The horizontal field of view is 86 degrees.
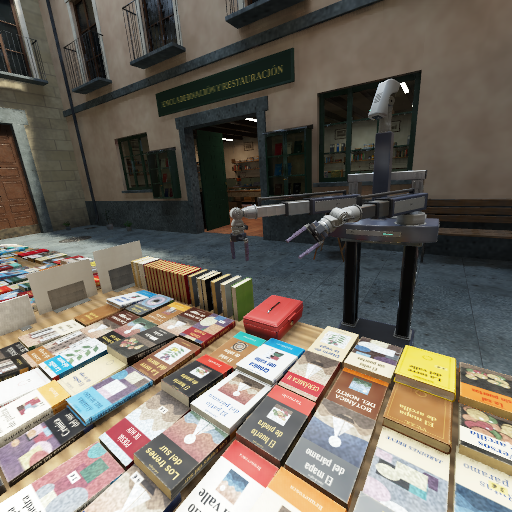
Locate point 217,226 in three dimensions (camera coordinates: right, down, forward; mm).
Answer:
(-1065, -816, 7537)

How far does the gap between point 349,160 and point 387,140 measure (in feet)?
11.347

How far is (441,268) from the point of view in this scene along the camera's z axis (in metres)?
3.664

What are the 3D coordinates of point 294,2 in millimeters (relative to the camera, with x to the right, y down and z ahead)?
(609, -4007, 4308)

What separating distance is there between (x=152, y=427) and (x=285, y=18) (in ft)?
19.138

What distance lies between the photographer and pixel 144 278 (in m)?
1.665

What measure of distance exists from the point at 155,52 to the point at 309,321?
636.8 cm

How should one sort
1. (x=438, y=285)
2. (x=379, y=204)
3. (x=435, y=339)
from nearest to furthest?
(x=379, y=204), (x=435, y=339), (x=438, y=285)

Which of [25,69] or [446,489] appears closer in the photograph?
[446,489]

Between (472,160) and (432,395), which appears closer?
(432,395)

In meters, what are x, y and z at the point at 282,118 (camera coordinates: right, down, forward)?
(0.485, -2.515, 4.985)

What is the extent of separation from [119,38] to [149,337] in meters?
8.430

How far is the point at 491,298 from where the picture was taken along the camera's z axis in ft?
9.144

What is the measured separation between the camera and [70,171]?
30.156ft

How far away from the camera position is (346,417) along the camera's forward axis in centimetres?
69.8

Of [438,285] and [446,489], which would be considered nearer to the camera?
[446,489]

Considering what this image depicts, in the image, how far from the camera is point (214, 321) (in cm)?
120.5

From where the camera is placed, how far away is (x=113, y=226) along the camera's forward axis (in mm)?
9083

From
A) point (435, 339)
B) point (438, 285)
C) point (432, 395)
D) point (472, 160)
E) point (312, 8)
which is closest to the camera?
point (432, 395)

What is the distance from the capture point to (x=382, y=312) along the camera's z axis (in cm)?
265.6

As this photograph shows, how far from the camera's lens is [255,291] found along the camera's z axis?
3.324 metres

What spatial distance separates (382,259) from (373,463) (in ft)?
13.027

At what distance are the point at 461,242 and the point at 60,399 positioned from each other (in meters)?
4.852
